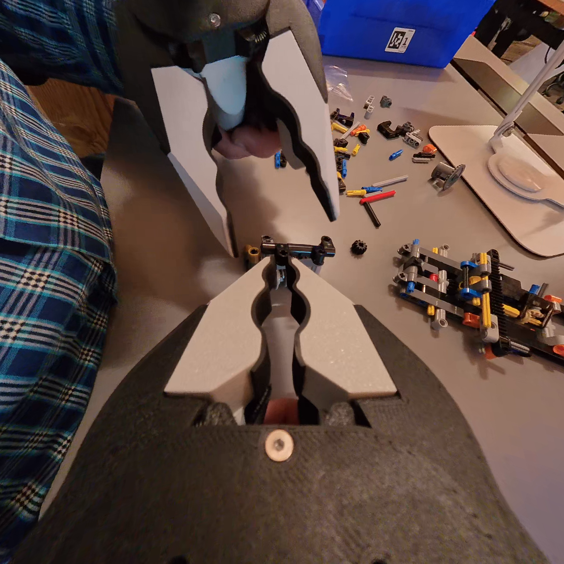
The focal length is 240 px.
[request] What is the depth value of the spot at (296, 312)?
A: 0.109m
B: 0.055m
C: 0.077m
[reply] A
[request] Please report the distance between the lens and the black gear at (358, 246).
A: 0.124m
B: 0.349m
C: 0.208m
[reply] C
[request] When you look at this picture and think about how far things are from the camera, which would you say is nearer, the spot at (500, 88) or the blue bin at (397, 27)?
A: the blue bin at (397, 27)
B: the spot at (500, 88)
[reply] A
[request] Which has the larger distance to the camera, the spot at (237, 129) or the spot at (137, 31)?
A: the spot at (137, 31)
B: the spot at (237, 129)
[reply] B
